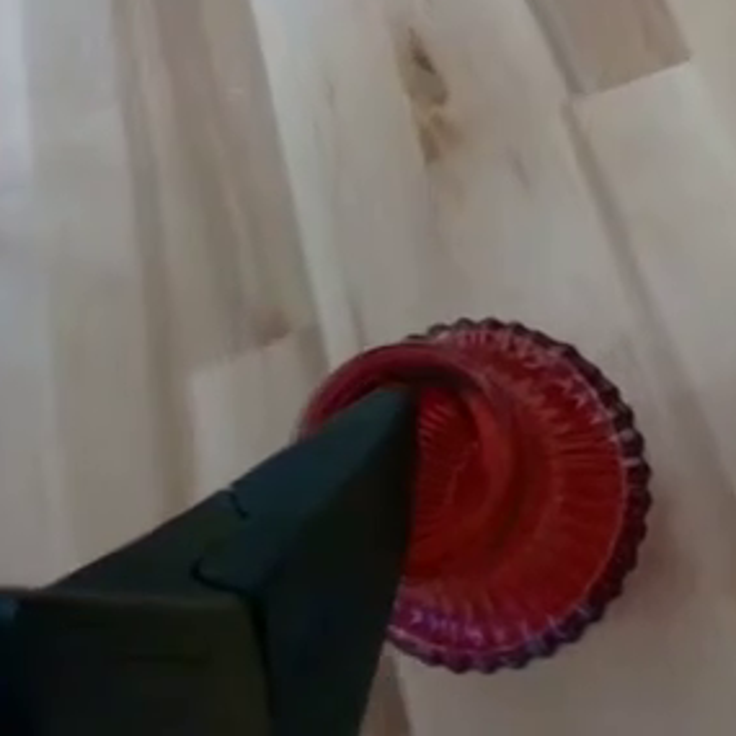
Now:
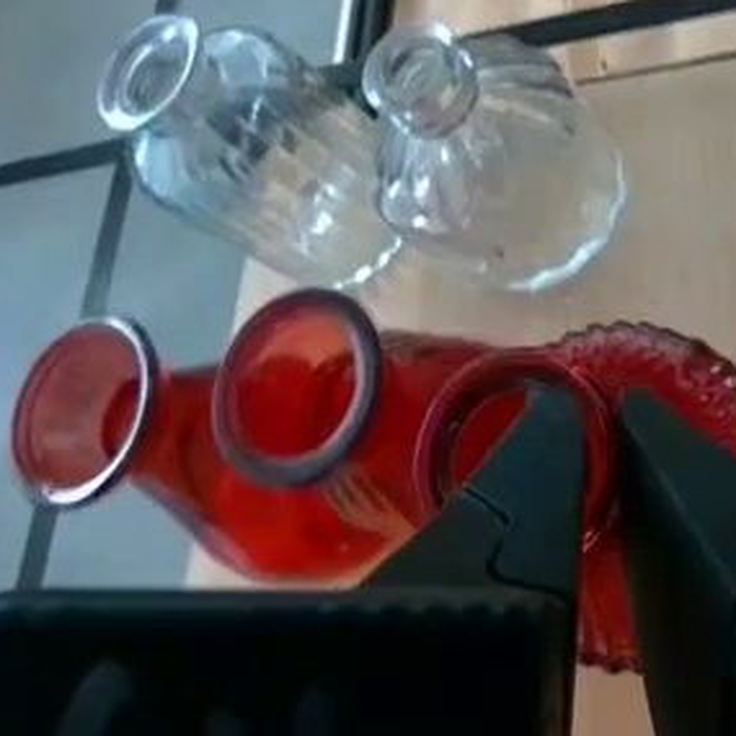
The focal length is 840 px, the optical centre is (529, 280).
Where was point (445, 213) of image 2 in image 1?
out of view
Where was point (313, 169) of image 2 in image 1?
out of view
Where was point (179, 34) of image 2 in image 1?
out of view
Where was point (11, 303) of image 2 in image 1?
out of view
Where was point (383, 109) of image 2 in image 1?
out of view
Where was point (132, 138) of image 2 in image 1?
out of view
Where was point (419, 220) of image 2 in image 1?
out of view
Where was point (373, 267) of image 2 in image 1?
out of view
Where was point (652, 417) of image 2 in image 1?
on the gripper
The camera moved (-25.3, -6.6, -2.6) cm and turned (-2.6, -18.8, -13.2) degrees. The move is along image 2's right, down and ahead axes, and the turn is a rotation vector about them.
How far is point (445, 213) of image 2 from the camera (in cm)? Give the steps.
Match in image 1: out of view, so can't triangulate
Depth ≈ 22.4 cm
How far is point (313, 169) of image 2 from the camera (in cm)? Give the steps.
Match in image 1: out of view, so can't triangulate
Depth ≈ 24.2 cm
